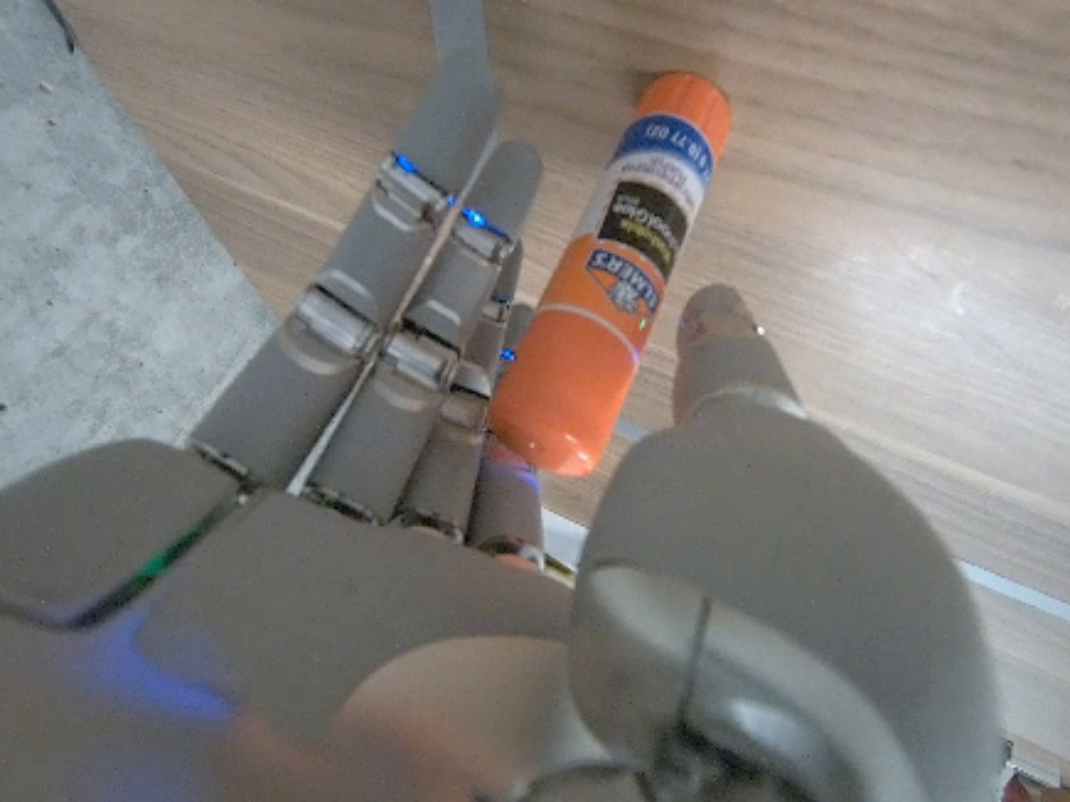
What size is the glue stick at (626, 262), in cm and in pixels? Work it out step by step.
Physical size ≈ 10.3 cm
Opposite edges: (530, 461), (712, 87)
Apparent size = √((712 - 530)² + (461 - 87)²) = 416 px
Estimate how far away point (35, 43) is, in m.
0.25
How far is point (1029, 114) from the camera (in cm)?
11.9
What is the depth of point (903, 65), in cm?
12.2
